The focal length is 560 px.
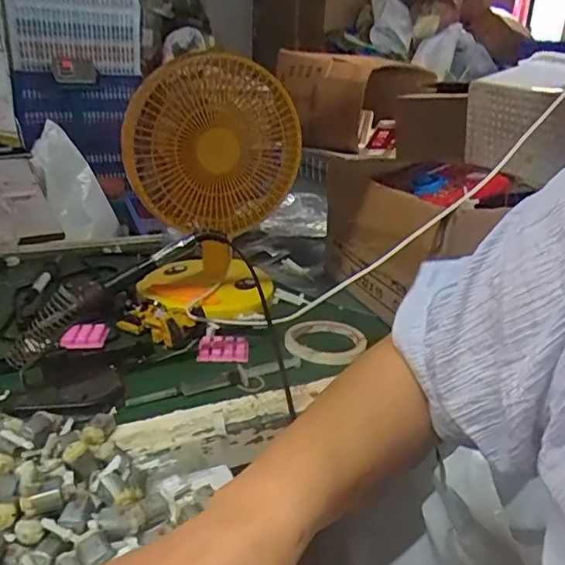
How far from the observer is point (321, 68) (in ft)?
5.855

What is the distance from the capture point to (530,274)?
0.972ft

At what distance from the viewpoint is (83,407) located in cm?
54.1

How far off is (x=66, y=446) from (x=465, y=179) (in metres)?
0.628

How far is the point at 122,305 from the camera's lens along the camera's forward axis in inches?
28.91

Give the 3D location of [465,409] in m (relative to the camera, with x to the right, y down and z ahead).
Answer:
(0.113, 0.078, 0.345)

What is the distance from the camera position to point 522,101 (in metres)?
1.225

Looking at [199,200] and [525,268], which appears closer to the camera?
[525,268]

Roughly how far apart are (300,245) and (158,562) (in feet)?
2.415

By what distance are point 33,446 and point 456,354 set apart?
0.337 m

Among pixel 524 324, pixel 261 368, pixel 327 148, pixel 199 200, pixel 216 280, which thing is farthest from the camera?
pixel 327 148

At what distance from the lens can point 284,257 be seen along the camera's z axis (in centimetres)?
91.8

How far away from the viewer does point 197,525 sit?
0.271 metres

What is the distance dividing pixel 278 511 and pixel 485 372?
6.05 inches

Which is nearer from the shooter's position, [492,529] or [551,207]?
[551,207]

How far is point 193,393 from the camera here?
58.5 centimetres

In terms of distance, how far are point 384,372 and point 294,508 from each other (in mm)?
154

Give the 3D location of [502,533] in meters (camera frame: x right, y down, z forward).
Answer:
(0.261, 0.298, 0.664)

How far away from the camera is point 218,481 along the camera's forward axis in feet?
1.587

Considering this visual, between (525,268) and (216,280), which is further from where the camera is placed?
(216,280)

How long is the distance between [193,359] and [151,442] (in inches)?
6.52

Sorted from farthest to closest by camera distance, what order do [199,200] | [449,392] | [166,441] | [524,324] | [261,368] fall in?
[199,200], [261,368], [166,441], [449,392], [524,324]

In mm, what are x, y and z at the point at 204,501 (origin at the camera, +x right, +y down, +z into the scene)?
(-61, 170, 436)
